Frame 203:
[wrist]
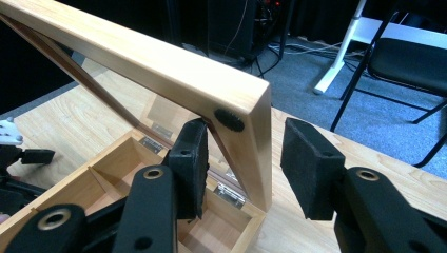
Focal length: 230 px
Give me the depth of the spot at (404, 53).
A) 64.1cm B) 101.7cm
B
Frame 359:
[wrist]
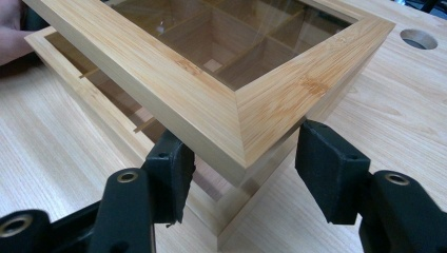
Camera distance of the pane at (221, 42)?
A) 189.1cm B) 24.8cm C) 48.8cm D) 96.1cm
B
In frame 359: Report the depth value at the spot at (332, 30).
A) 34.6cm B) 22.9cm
B
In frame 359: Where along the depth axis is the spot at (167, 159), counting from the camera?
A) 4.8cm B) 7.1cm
B
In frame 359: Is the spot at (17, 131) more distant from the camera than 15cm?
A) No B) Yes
B
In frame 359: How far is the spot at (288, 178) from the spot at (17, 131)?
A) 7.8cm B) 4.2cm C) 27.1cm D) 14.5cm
C
